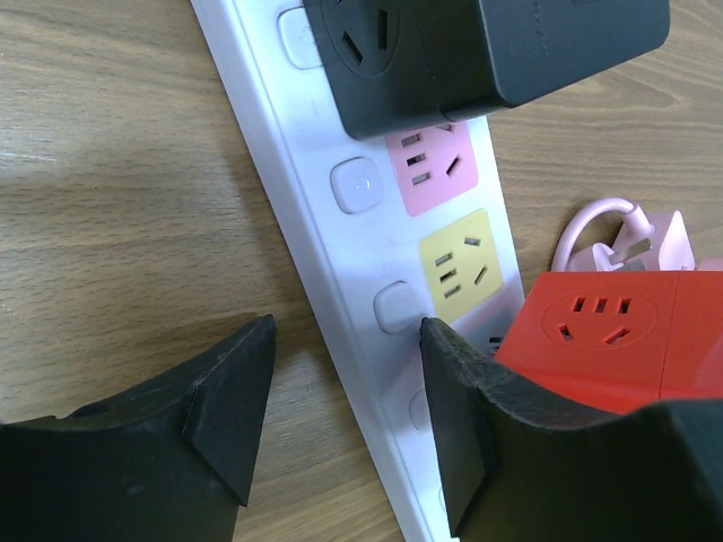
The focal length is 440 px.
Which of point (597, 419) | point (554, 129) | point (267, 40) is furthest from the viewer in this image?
point (554, 129)

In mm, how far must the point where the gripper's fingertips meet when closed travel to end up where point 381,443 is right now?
45

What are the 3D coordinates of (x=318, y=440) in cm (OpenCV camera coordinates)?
(-1.8, 6.4, 17.2)

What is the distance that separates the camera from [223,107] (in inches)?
5.40

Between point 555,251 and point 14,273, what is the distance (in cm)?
22.6

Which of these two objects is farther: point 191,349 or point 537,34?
point 191,349

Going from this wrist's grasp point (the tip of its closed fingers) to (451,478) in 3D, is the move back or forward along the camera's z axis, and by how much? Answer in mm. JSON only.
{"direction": "back", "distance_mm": 47}

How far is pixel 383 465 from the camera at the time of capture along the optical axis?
6.58 inches

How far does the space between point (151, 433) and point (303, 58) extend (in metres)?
0.098

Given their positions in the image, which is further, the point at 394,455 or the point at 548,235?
the point at 548,235

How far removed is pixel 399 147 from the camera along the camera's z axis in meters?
0.137

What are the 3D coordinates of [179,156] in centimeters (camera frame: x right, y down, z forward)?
(-5.6, -3.7, 13.3)

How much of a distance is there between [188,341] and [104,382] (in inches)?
1.02

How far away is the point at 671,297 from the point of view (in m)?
0.121

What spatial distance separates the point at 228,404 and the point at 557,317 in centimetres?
9.9

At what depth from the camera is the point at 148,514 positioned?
0.222ft

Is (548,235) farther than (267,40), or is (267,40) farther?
(548,235)

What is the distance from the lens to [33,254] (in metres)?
0.118

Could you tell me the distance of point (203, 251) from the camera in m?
0.140

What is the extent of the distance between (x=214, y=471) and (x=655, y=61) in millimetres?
310

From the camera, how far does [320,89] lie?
0.121m

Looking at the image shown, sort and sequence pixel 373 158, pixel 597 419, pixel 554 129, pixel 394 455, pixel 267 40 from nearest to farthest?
pixel 597 419 < pixel 267 40 < pixel 373 158 < pixel 394 455 < pixel 554 129

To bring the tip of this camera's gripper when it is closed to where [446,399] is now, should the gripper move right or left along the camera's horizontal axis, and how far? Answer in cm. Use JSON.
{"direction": "right", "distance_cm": 2.6}

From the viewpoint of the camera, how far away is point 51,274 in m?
0.120

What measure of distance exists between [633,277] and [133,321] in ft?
0.501

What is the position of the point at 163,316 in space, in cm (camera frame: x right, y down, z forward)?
(-6.3, 1.2, 13.7)

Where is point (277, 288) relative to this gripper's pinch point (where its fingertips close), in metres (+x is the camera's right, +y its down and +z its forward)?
(-0.025, -0.012, 0.005)
